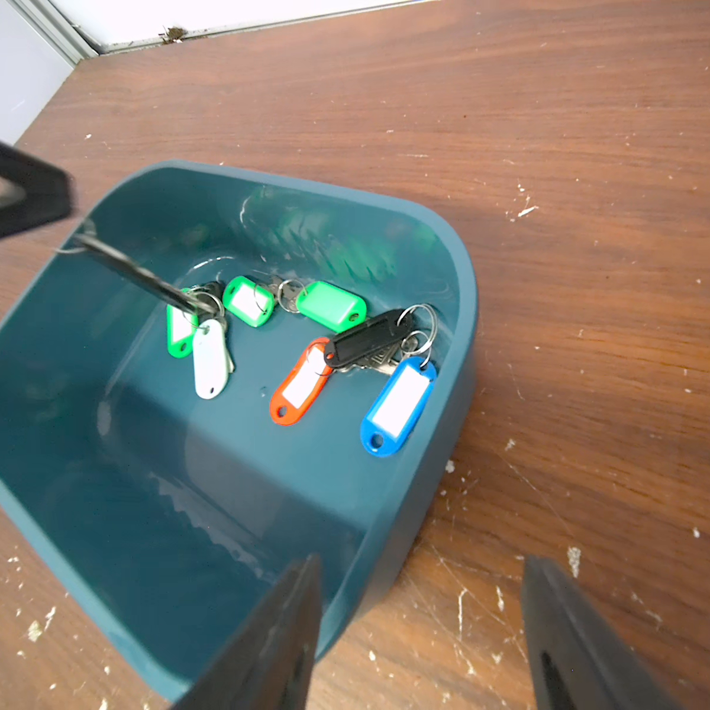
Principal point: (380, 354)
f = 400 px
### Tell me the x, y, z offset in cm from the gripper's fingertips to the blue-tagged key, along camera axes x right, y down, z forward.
(-0.5, -2.4, 9.2)

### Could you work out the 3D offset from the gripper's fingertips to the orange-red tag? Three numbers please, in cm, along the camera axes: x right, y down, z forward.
(-5.6, -3.2, 11.8)

